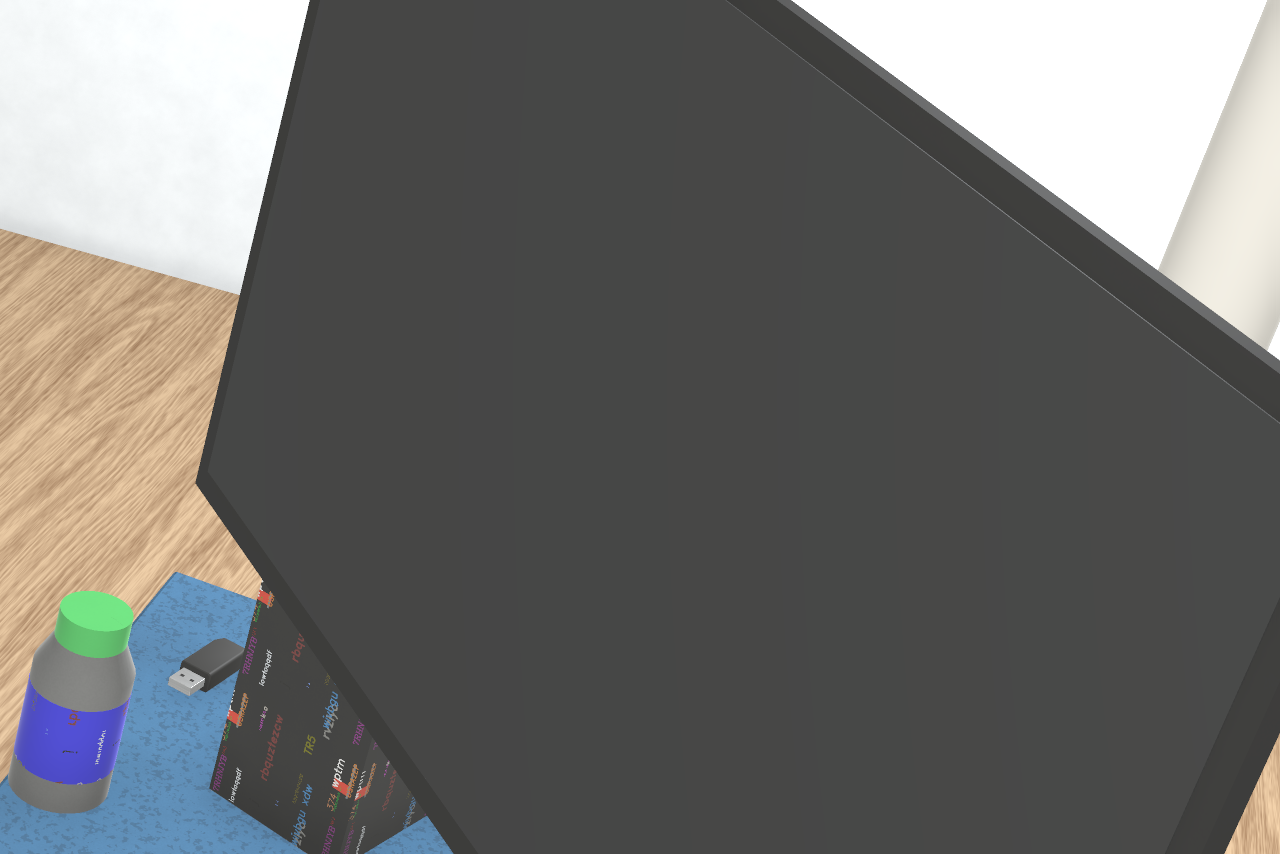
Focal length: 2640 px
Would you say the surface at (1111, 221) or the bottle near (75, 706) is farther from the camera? The surface at (1111, 221).
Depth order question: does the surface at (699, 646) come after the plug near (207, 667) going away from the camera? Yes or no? No.
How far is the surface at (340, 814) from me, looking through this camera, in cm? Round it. 110 cm.
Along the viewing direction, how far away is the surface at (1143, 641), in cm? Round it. 62 cm.
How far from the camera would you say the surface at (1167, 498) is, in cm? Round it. 62 cm.
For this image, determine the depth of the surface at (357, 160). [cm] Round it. 96 cm.
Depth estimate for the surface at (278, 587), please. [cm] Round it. 101 cm.
